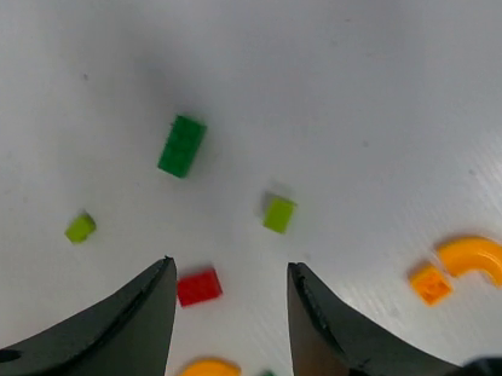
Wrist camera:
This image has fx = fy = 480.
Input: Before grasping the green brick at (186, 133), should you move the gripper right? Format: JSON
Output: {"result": false}
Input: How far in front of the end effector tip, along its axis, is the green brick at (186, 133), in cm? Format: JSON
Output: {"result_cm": 11.7}
